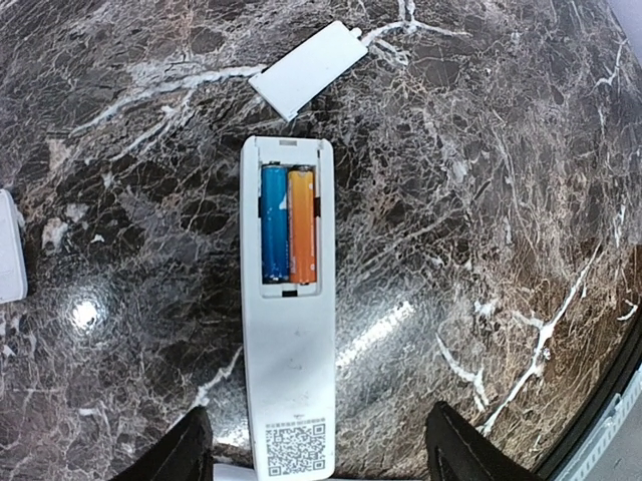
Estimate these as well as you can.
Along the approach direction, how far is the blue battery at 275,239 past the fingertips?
The blue battery at 275,239: 0.054 metres.

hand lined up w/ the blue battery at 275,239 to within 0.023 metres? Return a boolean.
false

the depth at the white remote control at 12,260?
It's about 0.110 metres away.

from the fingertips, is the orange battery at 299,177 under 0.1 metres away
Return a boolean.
true

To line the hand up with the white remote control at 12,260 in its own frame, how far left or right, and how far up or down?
Move the gripper 0.133 metres left and 0.035 metres up.

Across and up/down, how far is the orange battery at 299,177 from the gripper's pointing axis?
The sideways and vertical offset from the gripper's axis to the orange battery at 299,177 is 0.008 metres left and 0.057 metres up.

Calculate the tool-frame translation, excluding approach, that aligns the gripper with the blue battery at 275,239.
The in-plane displacement from the gripper axis to the blue battery at 275,239 amounts to 0.017 metres left and 0.036 metres up.

